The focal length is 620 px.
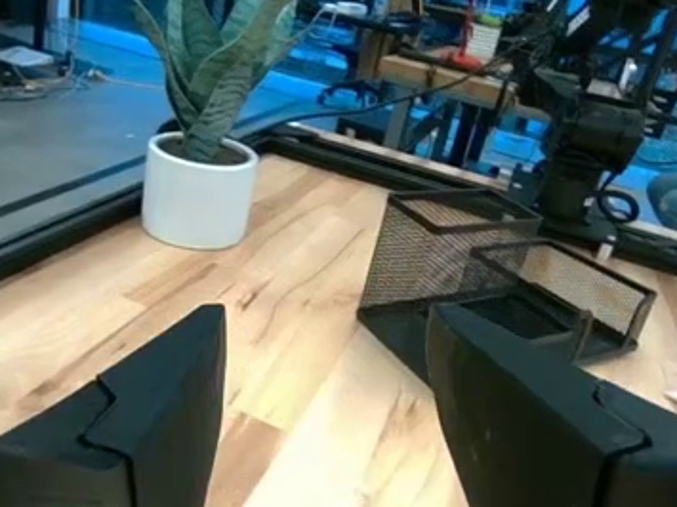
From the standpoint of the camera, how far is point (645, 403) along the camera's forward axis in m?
0.07

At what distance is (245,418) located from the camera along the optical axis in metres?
0.34

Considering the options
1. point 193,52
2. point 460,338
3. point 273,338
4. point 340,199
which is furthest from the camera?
point 340,199

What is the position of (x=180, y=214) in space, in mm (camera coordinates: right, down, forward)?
(-130, -32, 494)

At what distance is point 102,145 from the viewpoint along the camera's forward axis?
293.9 cm

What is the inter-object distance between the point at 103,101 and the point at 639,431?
3.95 metres

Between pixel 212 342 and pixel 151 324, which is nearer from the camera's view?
pixel 212 342

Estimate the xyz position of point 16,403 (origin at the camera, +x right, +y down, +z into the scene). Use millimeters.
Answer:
(-168, 78, 308)

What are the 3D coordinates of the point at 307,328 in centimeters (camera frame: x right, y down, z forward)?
(-2.3, 5.3, 43.9)

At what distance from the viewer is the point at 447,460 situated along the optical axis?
0.35m

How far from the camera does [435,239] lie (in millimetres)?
437

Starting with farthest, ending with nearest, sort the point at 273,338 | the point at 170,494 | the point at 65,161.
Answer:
the point at 65,161 > the point at 273,338 > the point at 170,494

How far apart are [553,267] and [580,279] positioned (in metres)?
0.03

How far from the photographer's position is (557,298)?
1.638 feet

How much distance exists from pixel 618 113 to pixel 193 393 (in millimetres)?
676

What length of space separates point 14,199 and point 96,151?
2.353 feet

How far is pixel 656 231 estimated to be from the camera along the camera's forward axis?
30.06 inches

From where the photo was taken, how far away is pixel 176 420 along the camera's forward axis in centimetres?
7.2

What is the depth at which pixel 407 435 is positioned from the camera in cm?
36.2

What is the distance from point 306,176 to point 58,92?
347.9 cm

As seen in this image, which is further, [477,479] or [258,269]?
[258,269]

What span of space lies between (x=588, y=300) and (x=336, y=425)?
286 mm

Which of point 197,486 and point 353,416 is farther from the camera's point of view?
point 353,416
